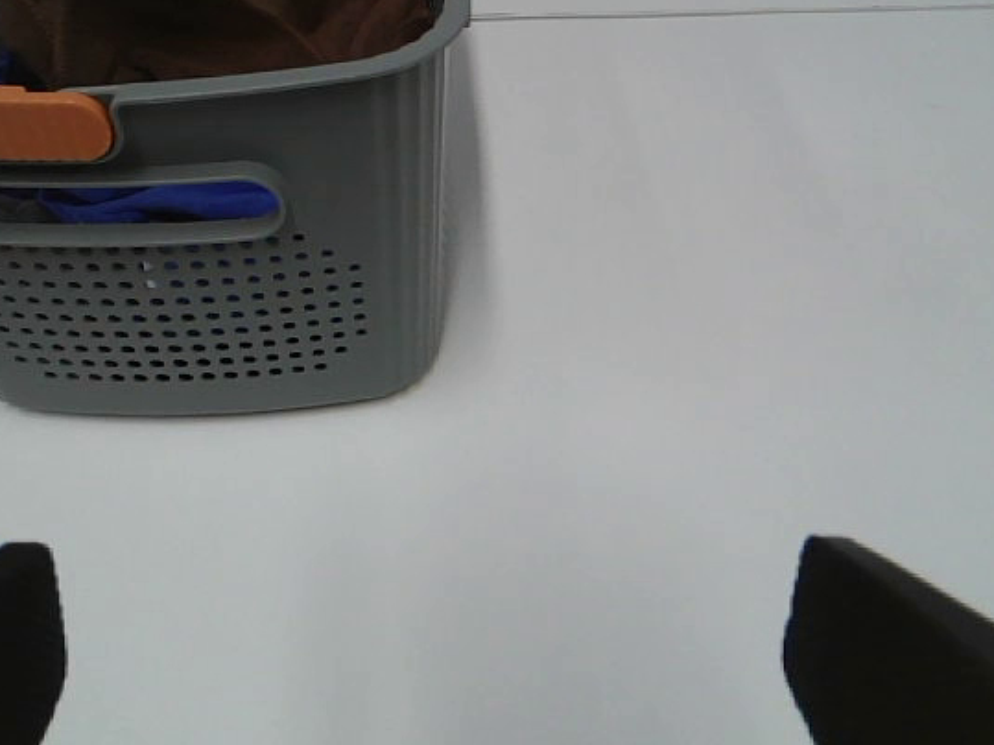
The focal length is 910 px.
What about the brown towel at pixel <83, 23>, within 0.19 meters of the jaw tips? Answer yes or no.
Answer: no
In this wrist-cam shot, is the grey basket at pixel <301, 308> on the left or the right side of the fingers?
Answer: left
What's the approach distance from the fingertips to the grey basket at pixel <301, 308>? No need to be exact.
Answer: approx. 27 centimeters
